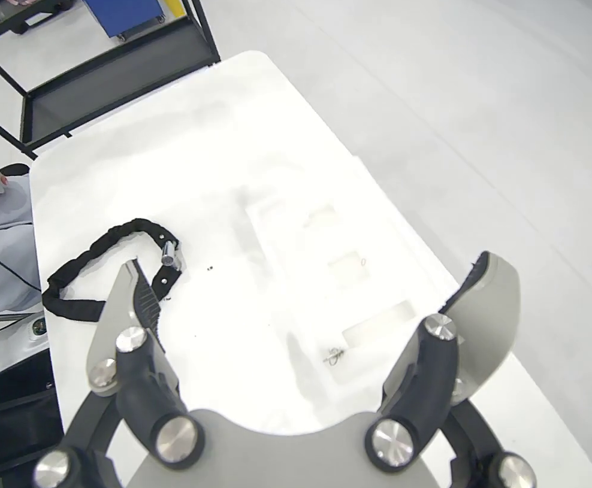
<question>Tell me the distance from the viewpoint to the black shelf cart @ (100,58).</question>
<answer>44.2 inches from the camera.</answer>
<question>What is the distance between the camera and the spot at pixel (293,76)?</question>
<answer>58.5 inches from the camera.</answer>
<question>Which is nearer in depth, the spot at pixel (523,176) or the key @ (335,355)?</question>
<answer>The key @ (335,355) is nearer the lens.</answer>
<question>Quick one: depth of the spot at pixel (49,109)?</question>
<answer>The depth is 41.5 inches.</answer>
